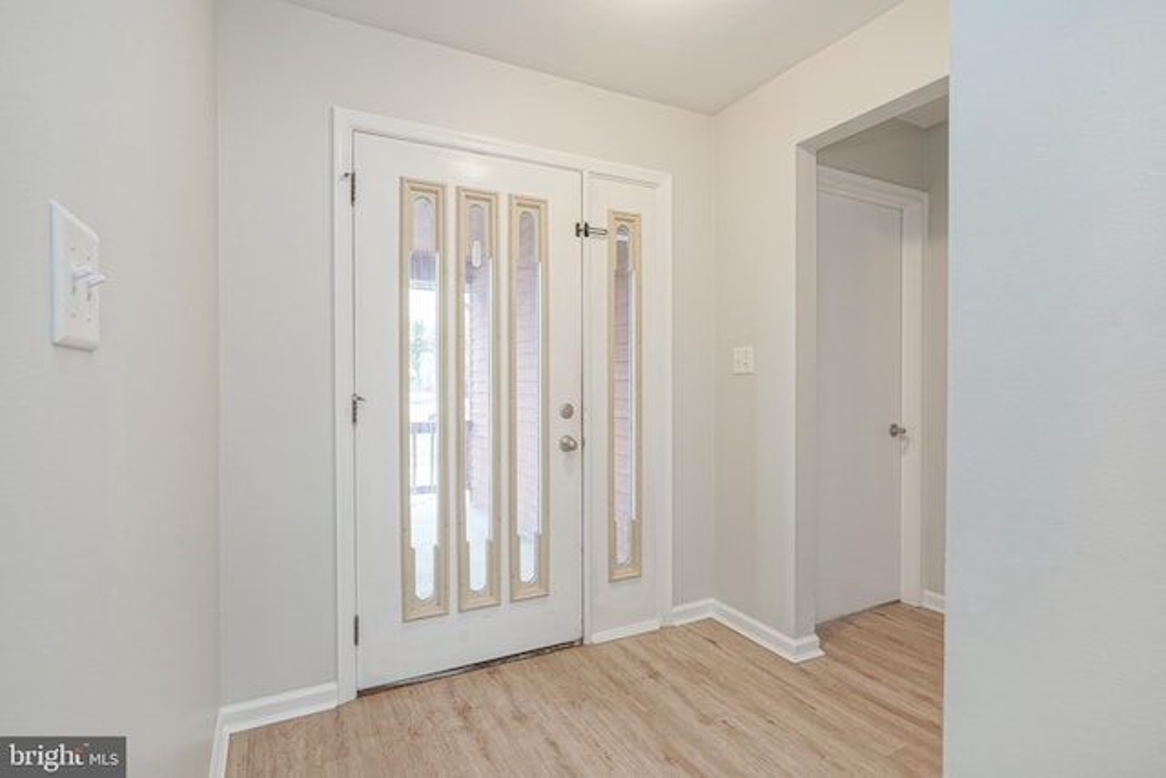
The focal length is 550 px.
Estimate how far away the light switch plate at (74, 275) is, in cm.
60.0
